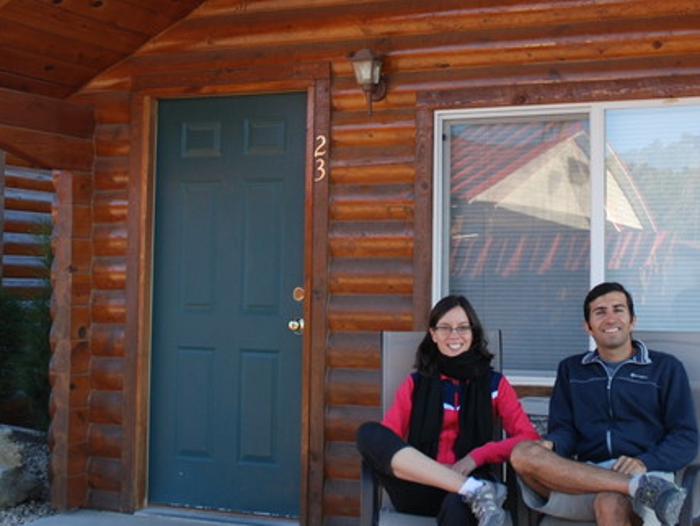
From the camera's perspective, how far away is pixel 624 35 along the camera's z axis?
16.6ft

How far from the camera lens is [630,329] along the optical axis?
4143mm

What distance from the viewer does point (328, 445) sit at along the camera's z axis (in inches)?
222

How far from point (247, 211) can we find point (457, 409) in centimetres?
207

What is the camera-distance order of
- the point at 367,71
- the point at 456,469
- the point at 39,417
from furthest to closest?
1. the point at 39,417
2. the point at 367,71
3. the point at 456,469

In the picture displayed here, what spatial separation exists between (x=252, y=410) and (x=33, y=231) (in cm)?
425

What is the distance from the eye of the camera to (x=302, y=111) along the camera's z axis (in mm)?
5802

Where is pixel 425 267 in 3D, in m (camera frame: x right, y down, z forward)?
(0.35, 0.02, 5.42)

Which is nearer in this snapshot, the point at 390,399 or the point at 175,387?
the point at 390,399

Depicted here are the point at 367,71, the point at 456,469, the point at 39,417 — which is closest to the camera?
the point at 456,469

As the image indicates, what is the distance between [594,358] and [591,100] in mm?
1419

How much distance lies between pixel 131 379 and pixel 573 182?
246 cm

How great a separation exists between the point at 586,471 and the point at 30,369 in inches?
200

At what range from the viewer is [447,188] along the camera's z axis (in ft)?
18.0

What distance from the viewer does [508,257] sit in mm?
5325

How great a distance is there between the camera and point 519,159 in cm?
532

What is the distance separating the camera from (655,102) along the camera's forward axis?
5.04 metres

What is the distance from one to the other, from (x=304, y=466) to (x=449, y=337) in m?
1.74

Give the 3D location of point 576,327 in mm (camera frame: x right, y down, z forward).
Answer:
(1000, 283, 5184)

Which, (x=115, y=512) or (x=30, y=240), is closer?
(x=115, y=512)

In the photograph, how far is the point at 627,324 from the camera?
4.12 metres

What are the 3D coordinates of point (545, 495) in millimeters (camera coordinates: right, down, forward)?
(645, 762, 3908)
